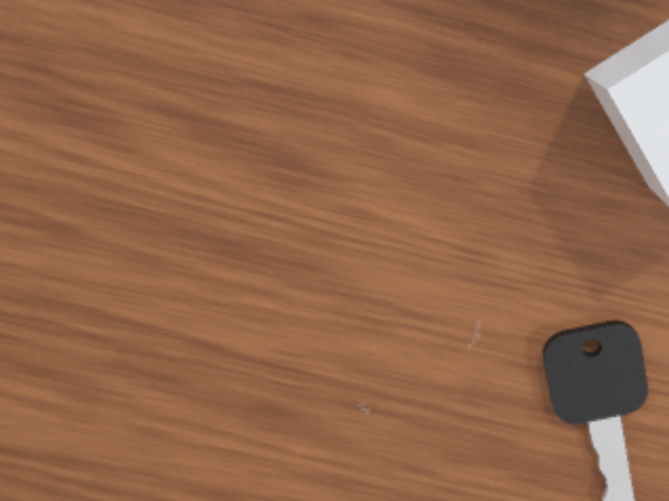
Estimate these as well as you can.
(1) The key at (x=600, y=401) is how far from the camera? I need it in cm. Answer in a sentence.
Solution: Seen from the camera, the key at (x=600, y=401) lies at a depth of 22.0 cm.
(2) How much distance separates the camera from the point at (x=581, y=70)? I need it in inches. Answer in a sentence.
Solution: The z-distance from the camera to the point at (x=581, y=70) is 8.1 in.
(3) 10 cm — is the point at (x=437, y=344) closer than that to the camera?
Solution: No
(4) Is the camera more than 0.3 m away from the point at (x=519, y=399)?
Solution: No
